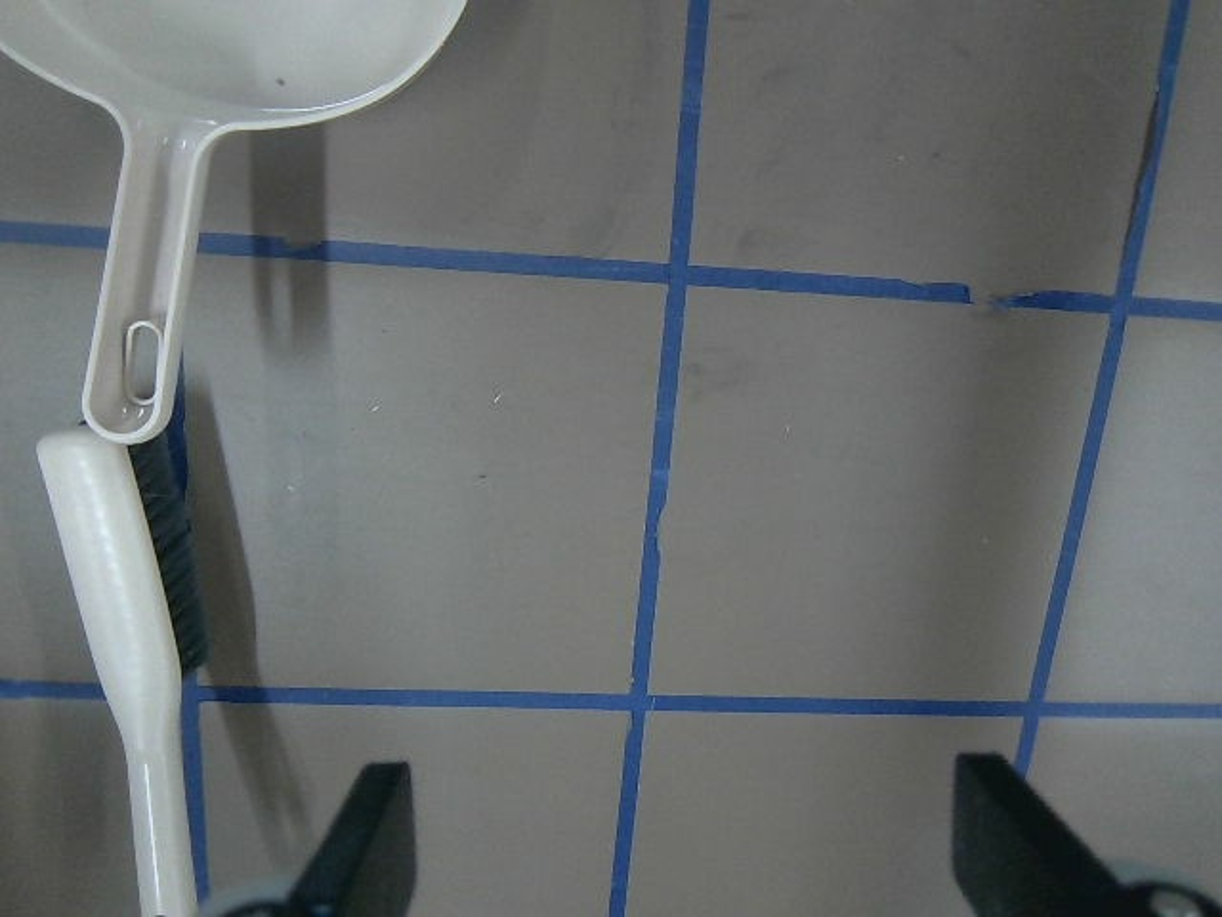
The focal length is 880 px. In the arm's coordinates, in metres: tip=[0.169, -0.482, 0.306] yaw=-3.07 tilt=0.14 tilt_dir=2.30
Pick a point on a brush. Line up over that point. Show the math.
Brush: at (117, 501)
Where the gripper would land: (590, 454)
Offset right in the picture ~ -0.212 m
Offset up in the picture ~ -0.004 m
Picture right, in the arm's axes = (cos(yaw), sin(yaw)) = (cos(-3.07), sin(-3.07)) = (-0.997, -0.072)
Picture up, in the arm's axes = (-sin(yaw), cos(yaw)) = (0.072, -0.997)
Move = offset right * picture right + offset up * picture up = -0.212 * (-0.997, -0.072) + (-0.004) * (0.072, -0.997) = (0.211, 0.019) m
Target = tip + move = (0.169, -0.482) + (0.211, 0.019) = (0.380, -0.463) m
Length of the move = sqrt(0.211**2 + 0.019**2) = 0.212 m
Lined up before the move (within 0.02 m)? 0.212 >= 0.02, so no
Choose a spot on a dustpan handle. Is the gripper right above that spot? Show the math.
Dustpan handle: at (155, 230)
Where the gripper would land: (590, 454)
Offset right in the picture ~ -0.176 m
Offset up in the picture ~ 0.111 m
Picture right, in the arm's axes = (cos(yaw), sin(yaw)) = (cos(-3.07), sin(-3.07)) = (-0.997, -0.072)
Picture up, in the arm's axes = (-sin(yaw), cos(yaw)) = (0.072, -0.997)
Move = offset right * picture right + offset up * picture up = -0.176 * (-0.997, -0.072) + 0.111 * (0.072, -0.997) = (0.183, -0.098) m
Target = tip + move = (0.169, -0.482) + (0.183, -0.098) = (0.352, -0.580) m
Length of the move = sqrt(0.183**2 + (-0.098)**2) = 0.208 m
Lined up (within 0.02 m)? 0.208 >= 0.02, so no
